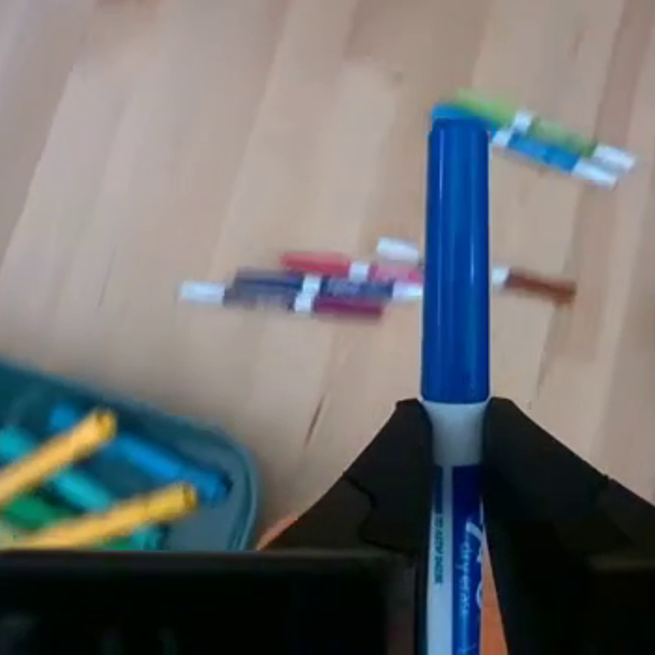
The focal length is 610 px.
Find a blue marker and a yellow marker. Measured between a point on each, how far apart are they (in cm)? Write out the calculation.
Blue marker: pixel (457, 160), depth ≈ 10.1 cm
Yellow marker: pixel (92, 433), depth ≈ 36.1 cm
Difference across the image ≈ 20.6 cm
Depth difference = 36.1 - 10.1 = 26.0 cm
Straight-line distance = √(difference across the image² + depth difference²) = √(20.6² + 26.0²) = 33.2 cm
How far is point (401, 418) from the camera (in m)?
0.095
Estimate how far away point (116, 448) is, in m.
0.383
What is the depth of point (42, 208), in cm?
42.5
